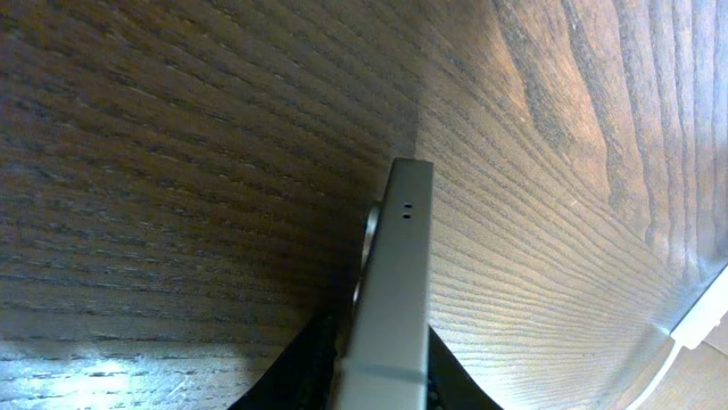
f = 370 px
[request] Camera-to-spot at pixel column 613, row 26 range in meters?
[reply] Roughly 0.104 meters.
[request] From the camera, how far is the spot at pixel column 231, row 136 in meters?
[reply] Estimated at 0.061 meters.
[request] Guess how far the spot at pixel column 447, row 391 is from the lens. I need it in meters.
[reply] Roughly 0.060 meters from the viewpoint.
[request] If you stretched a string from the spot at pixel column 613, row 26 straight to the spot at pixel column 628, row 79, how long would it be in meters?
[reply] Around 0.026 meters.
